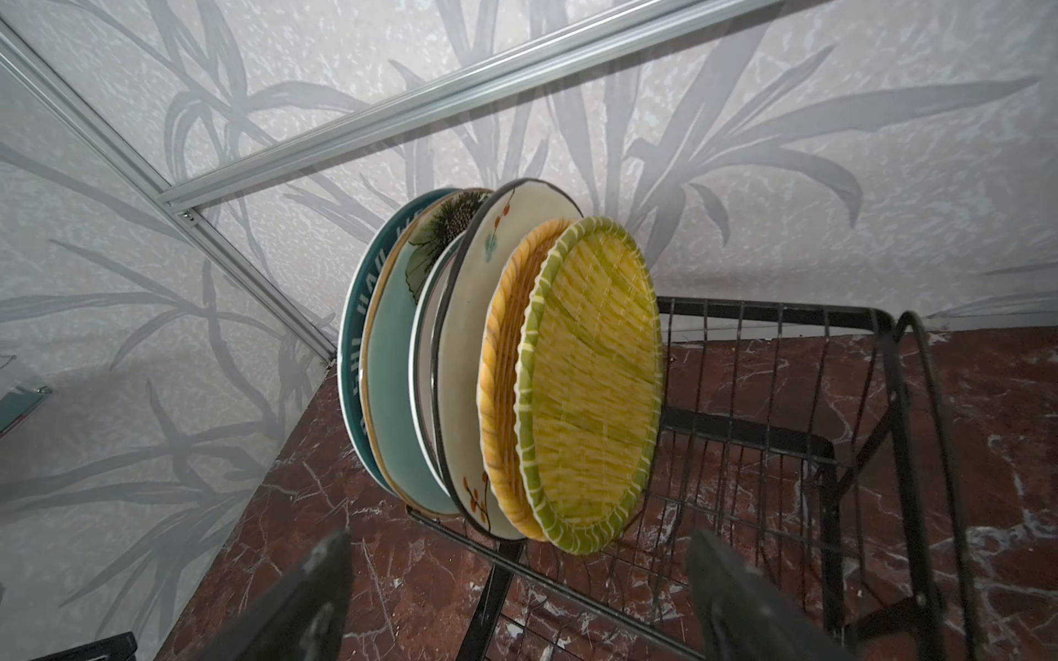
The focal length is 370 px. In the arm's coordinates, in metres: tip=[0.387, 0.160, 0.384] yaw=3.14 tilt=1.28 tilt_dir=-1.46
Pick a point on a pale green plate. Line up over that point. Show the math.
Pale green plate: pixel (392, 401)
Where the gripper would land: below the image
Gap right in the image ≈ -0.070 m
Gap up in the image ≈ 0.075 m
Image right, in the arm's axes = (cos(yaw), sin(yaw)) = (cos(3.14), sin(3.14)) = (-1.000, 0.002)
Image up, in the arm's axes = (-sin(yaw), cos(yaw)) = (-0.002, -1.000)
Move = gap right × image right + gap up × image up = -0.070 × (-1.000, 0.002) + 0.075 × (-0.002, -1.000) = (0.070, -0.075) m
New position = tip + move = (0.387, 0.160) + (0.070, -0.075) = (0.457, 0.085) m
Distance to move = √(0.070² + (-0.075)²) = 0.103 m
Already lined up (within 0.02 m)? 0.103 ≥ 0.02, so no
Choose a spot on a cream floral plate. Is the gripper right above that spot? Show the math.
Cream floral plate: pixel (463, 372)
Where the gripper would land: below the image
Gap right in the image ≈ -0.028 m
Gap up in the image ≈ 0.074 m
Image right, in the arm's axes = (cos(yaw), sin(yaw)) = (cos(3.14), sin(3.14)) = (-1.000, 0.002)
Image up, in the arm's axes = (-sin(yaw), cos(yaw)) = (-0.002, -1.000)
Move = gap right × image right + gap up × image up = -0.028 × (-1.000, 0.002) + 0.074 × (-0.002, -1.000) = (0.028, -0.074) m
New position = tip + move = (0.387, 0.160) + (0.028, -0.074) = (0.415, 0.086) m
Distance to move = √(0.028² + (-0.074)²) = 0.079 m
Lined up (within 0.02 m)? 0.079 ≥ 0.02, so no
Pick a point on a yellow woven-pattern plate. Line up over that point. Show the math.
Yellow woven-pattern plate: pixel (595, 389)
Where the gripper would land: below the image
Gap right in the image ≈ 0.020 m
Gap up in the image ≈ 0.106 m
Image right, in the arm's axes = (cos(yaw), sin(yaw)) = (cos(3.14), sin(3.14)) = (-1.000, 0.002)
Image up, in the arm's axes = (-sin(yaw), cos(yaw)) = (-0.002, -1.000)
Move = gap right × image right + gap up × image up = 0.020 × (-1.000, 0.002) + 0.106 × (-0.002, -1.000) = (-0.020, -0.106) m
New position = tip + move = (0.387, 0.160) + (-0.020, -0.106) = (0.367, 0.054) m
Distance to move = √((-0.020)² + (-0.106)²) = 0.108 m
Already lined up (within 0.02 m)? 0.108 ≥ 0.02, so no
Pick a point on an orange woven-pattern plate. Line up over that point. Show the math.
Orange woven-pattern plate: pixel (500, 354)
Where the gripper would land: below the image
Gap right in the image ≈ -0.011 m
Gap up in the image ≈ 0.080 m
Image right, in the arm's axes = (cos(yaw), sin(yaw)) = (cos(3.14), sin(3.14)) = (-1.000, 0.002)
Image up, in the arm's axes = (-sin(yaw), cos(yaw)) = (-0.002, -1.000)
Move = gap right × image right + gap up × image up = -0.011 × (-1.000, 0.002) + 0.080 × (-0.002, -1.000) = (0.011, -0.080) m
New position = tip + move = (0.387, 0.160) + (0.011, -0.080) = (0.398, 0.080) m
Distance to move = √(0.011² + (-0.080)²) = 0.081 m
Already lined up (within 0.02 m)? 0.081 ≥ 0.02, so no
